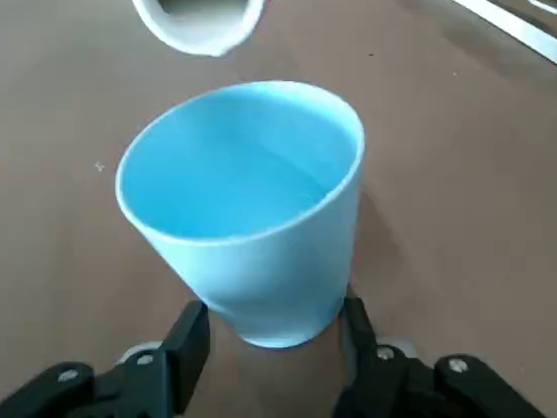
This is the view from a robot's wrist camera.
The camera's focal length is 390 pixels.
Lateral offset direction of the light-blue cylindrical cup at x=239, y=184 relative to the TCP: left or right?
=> Left.
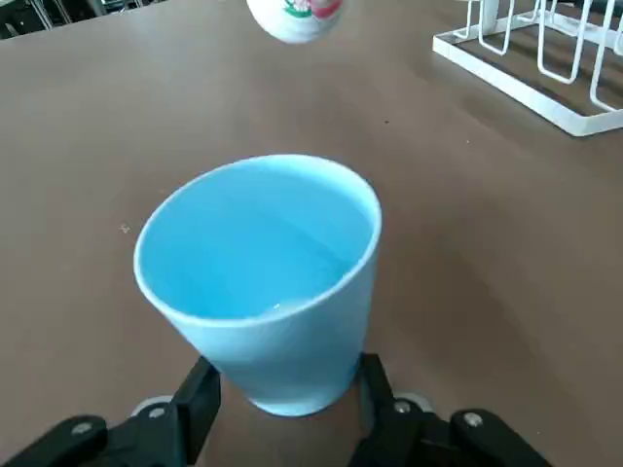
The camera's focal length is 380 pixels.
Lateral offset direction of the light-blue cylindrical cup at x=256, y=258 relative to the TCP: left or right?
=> Left.
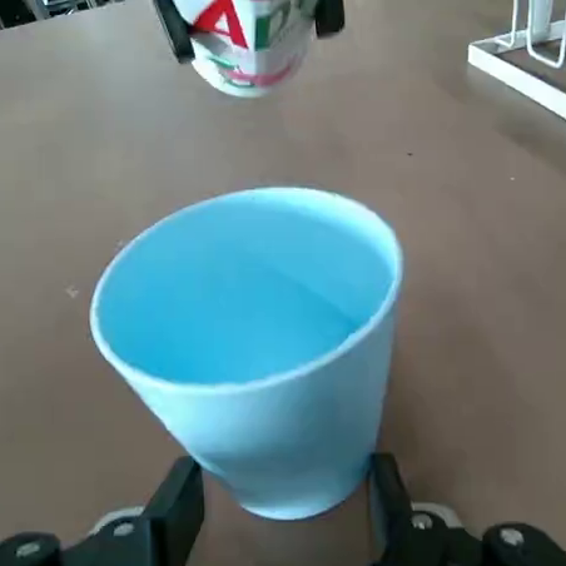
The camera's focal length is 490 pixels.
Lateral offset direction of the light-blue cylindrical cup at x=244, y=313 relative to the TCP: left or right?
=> Left.
